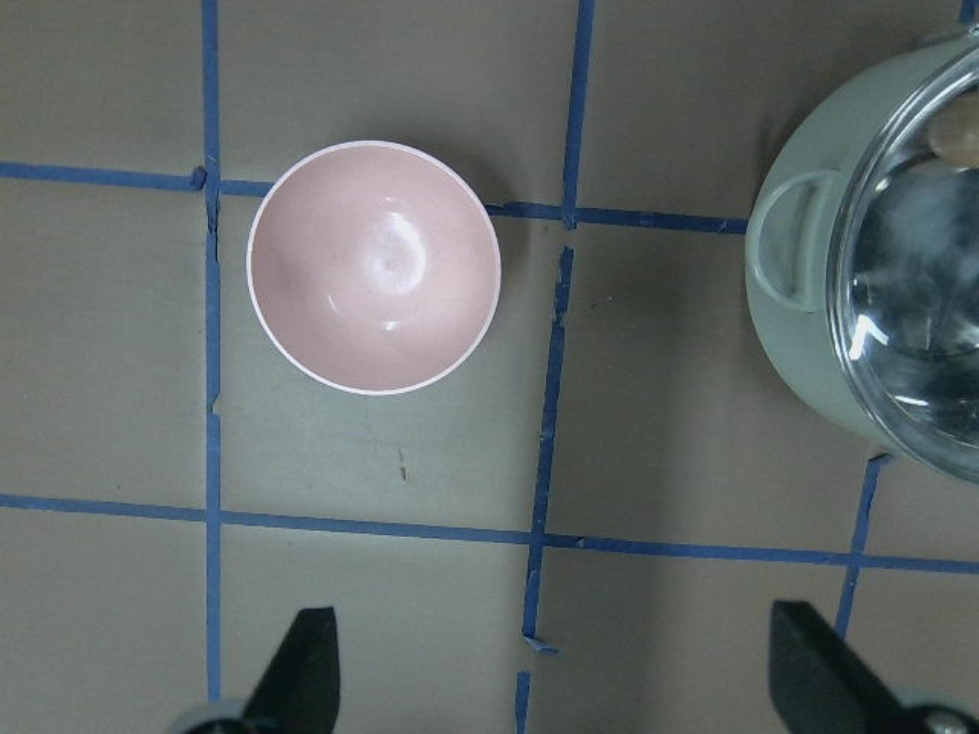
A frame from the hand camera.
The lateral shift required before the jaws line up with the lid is 24.2cm to the right.
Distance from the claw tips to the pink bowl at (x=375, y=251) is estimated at 35.2cm.
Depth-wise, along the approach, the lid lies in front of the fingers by 28.7cm.
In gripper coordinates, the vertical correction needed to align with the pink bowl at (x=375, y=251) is 10.3cm up.
